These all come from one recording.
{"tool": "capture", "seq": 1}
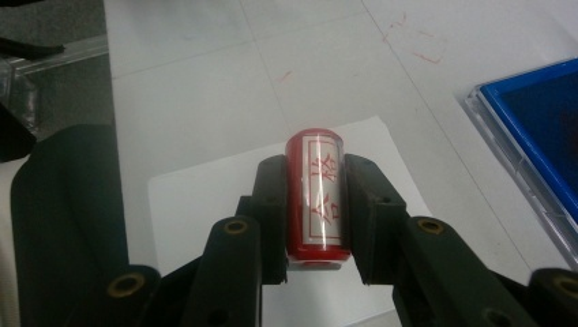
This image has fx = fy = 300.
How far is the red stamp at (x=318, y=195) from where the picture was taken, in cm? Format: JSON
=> {"answer_cm": 9}
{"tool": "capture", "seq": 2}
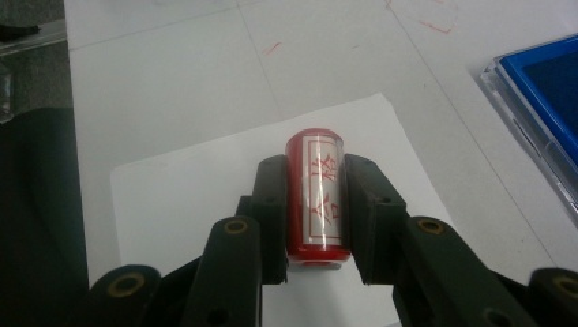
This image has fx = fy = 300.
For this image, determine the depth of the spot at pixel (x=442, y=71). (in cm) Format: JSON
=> {"answer_cm": 17}
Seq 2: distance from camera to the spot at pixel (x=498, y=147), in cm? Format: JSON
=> {"answer_cm": 15}
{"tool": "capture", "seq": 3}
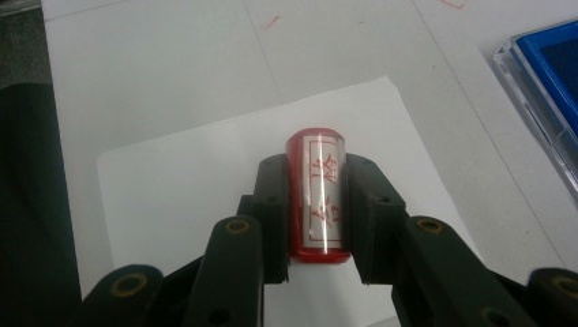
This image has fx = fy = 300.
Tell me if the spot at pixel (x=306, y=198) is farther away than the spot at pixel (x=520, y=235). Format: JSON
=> {"answer": false}
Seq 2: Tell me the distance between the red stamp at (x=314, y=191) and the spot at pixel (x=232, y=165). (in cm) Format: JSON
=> {"answer_cm": 7}
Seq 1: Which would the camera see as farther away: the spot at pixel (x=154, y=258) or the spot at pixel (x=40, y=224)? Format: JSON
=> {"answer": "spot at pixel (x=40, y=224)"}
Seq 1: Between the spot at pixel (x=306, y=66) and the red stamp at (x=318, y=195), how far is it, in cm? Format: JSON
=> {"answer_cm": 14}
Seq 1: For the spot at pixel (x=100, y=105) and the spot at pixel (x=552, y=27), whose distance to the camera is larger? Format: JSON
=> {"answer": "spot at pixel (x=100, y=105)"}
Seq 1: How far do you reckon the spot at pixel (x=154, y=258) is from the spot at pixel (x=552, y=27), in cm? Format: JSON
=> {"answer_cm": 31}
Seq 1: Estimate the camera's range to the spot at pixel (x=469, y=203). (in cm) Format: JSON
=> {"answer_cm": 17}
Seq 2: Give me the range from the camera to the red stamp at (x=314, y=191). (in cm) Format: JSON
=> {"answer_cm": 9}
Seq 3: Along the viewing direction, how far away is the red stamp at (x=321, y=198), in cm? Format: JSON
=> {"answer_cm": 9}
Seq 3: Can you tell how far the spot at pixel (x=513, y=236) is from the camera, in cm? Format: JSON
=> {"answer_cm": 13}
